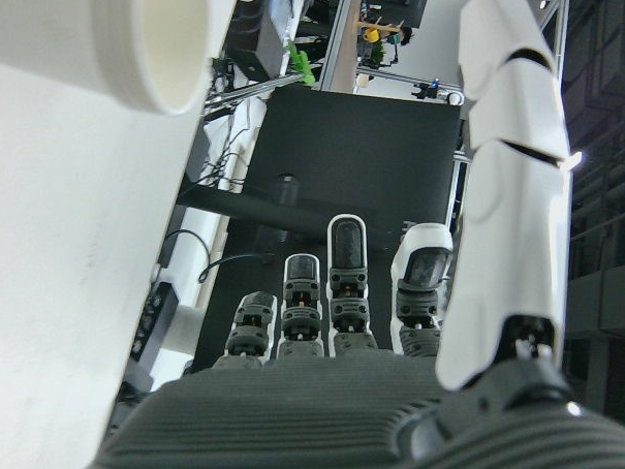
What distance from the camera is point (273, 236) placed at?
71.2cm

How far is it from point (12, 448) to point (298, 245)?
43.0 centimetres

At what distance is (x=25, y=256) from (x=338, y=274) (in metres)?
0.23

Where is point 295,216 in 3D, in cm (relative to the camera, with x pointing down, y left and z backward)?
(-2.4, 2.2, -62.7)

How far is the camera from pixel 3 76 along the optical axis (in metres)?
0.27

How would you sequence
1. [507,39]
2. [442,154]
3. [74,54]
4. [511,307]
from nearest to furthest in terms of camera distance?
[511,307]
[507,39]
[74,54]
[442,154]

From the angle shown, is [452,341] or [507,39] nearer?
[452,341]

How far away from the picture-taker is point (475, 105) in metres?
0.10

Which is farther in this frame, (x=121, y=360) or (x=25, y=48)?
(x=121, y=360)

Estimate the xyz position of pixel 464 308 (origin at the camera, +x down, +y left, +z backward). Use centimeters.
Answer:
(1.3, -2.8, -8.8)

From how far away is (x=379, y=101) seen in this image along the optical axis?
2.547ft

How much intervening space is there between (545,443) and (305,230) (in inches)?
22.34

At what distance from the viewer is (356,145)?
75.3 centimetres

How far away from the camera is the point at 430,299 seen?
0.21 meters

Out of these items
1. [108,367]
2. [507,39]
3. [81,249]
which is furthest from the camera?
[108,367]

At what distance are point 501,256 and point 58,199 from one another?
0.34 m

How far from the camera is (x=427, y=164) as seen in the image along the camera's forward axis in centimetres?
72.6

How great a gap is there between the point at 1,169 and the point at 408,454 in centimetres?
30.2

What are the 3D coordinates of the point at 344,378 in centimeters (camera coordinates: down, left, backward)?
(3.1, -0.7, -10.3)

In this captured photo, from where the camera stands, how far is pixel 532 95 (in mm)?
95

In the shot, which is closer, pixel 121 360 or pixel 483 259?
pixel 483 259

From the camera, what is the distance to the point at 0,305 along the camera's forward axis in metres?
0.31
